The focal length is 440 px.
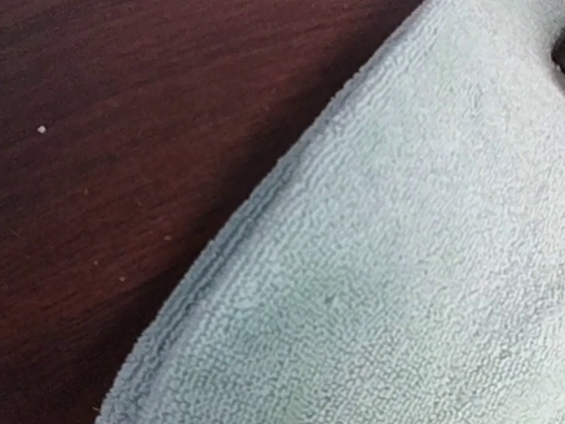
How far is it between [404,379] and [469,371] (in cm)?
2.0

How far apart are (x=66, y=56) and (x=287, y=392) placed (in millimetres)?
105

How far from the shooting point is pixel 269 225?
9.8 cm

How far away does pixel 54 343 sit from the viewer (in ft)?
0.294

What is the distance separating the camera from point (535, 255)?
0.382ft

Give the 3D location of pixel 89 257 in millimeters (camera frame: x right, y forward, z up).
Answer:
(-46, 97, -10)

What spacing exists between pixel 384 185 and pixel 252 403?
0.061 metres

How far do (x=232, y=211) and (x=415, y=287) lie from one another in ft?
0.163

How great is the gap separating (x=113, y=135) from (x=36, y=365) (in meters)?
0.059

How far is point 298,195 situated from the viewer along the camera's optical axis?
0.333 ft

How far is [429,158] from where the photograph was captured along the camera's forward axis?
11.4cm

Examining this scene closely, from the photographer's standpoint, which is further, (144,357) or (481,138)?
(481,138)

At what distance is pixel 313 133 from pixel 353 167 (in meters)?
0.013

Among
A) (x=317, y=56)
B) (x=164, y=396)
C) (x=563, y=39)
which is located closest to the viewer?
(x=164, y=396)

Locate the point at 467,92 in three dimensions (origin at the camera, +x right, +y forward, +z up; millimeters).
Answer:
(57, 124, 38)

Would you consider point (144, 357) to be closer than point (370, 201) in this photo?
Yes

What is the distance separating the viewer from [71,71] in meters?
0.106

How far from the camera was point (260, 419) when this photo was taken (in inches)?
3.39

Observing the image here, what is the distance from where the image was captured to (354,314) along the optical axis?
0.323 ft

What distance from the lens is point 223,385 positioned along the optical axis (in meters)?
0.086

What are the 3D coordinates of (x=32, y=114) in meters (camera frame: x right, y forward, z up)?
(-0.066, 0.101, 0.027)

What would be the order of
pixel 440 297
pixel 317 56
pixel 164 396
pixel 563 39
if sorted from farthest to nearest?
pixel 563 39 > pixel 317 56 > pixel 440 297 > pixel 164 396

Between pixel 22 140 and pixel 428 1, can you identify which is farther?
pixel 428 1
